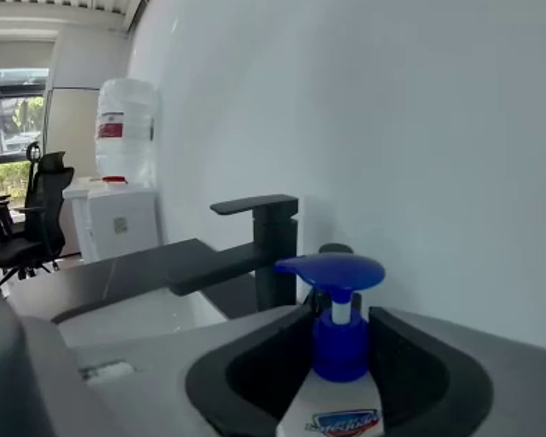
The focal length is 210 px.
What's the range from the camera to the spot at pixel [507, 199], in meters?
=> 0.109 m
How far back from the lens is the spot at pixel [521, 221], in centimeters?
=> 10.1 cm
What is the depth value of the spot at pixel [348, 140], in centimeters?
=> 22.8 cm
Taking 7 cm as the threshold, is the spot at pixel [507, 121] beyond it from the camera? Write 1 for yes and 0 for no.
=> 1
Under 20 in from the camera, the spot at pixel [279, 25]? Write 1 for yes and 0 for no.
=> 1
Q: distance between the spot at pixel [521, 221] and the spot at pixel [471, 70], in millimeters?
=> 157 mm
